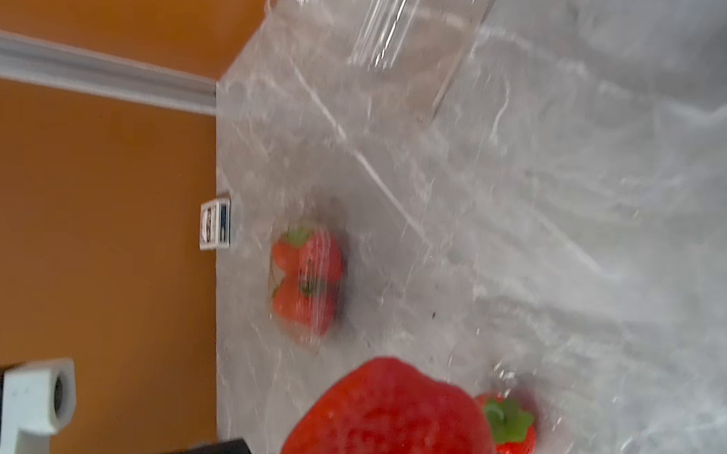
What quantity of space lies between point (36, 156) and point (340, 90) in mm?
510

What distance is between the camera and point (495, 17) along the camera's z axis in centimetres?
28.3

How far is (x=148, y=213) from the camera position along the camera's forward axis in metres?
0.748

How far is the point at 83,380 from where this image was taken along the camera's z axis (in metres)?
0.666

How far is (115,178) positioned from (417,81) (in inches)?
22.61

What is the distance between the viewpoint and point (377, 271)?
38.2cm

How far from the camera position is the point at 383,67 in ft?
1.256

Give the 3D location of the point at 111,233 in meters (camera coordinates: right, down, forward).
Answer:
(-0.378, 0.009, 0.716)

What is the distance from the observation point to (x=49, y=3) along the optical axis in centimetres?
60.6

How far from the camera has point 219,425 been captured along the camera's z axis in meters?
0.707

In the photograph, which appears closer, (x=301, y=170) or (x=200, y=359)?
(x=301, y=170)

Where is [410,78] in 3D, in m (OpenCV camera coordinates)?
(0.037, -0.107, 0.352)

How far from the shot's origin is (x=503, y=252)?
0.273m

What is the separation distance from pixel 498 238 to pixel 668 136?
10.4 cm

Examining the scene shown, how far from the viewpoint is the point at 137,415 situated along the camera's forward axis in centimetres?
69.2

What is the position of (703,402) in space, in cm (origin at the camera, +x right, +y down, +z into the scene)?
(13.9, 6.7, 18.4)

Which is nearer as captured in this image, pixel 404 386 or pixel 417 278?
pixel 404 386

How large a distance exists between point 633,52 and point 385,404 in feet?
0.679

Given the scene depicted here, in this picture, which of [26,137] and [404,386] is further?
[26,137]

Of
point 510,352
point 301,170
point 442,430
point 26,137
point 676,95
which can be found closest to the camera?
point 442,430

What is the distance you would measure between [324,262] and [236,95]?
0.403m

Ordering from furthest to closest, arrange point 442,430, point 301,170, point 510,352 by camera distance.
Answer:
1. point 301,170
2. point 510,352
3. point 442,430

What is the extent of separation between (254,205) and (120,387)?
1.068 feet
